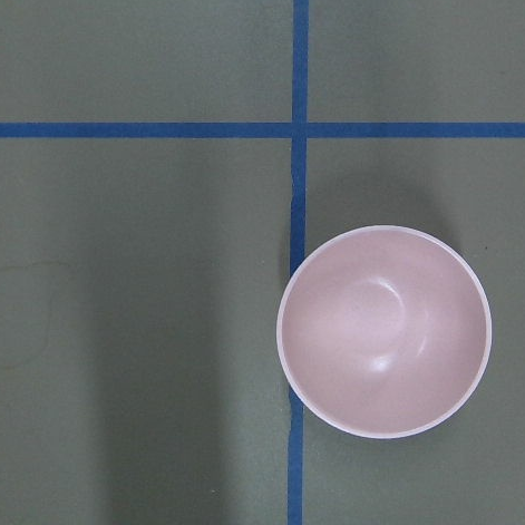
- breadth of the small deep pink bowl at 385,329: 12.5 cm
